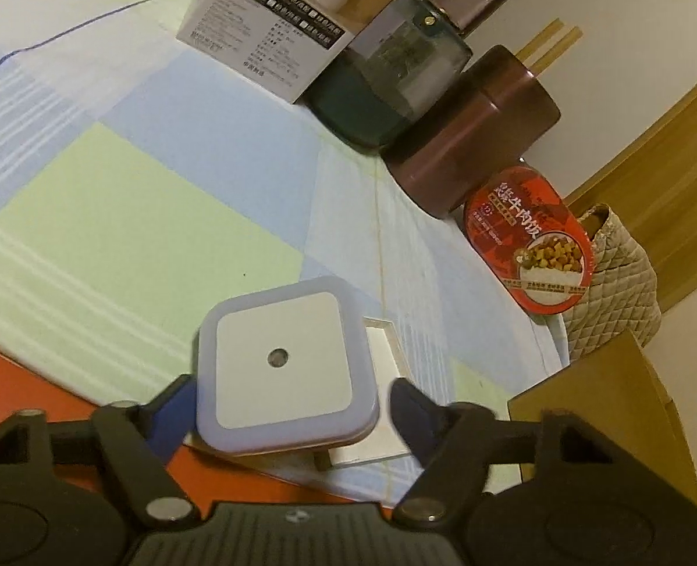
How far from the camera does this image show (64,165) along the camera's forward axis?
16.7 centimetres

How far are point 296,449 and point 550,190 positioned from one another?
0.484 m

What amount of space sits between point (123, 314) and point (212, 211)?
3.52 inches

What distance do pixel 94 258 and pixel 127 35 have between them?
0.214 metres

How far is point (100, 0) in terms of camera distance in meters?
0.259

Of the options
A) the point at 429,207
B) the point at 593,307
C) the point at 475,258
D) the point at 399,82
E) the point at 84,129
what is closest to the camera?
the point at 84,129

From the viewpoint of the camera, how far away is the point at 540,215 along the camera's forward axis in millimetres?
504

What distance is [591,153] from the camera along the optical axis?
1.990 feet

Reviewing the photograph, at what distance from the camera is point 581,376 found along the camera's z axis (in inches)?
12.32

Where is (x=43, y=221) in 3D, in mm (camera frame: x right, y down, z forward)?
(-123, -26, 146)

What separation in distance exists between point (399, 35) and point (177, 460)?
37.3 cm

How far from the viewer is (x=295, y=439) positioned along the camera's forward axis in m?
0.126

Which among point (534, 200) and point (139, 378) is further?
point (534, 200)

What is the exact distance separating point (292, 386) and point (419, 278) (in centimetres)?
24.3

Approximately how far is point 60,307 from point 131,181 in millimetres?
84

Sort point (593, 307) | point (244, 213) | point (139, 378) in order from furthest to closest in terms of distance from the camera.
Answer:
point (593, 307), point (244, 213), point (139, 378)

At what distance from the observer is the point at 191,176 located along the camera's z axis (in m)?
0.229

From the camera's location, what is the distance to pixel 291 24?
32.2cm

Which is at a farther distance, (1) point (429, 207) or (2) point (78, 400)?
(1) point (429, 207)

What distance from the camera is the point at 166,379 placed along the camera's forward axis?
15.4 cm

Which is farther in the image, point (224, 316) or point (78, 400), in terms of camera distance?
point (224, 316)

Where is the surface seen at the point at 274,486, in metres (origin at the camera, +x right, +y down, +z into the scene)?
(-0.028, 0.083, 0.162)

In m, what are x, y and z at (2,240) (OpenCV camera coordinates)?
(-0.130, -0.016, 0.127)
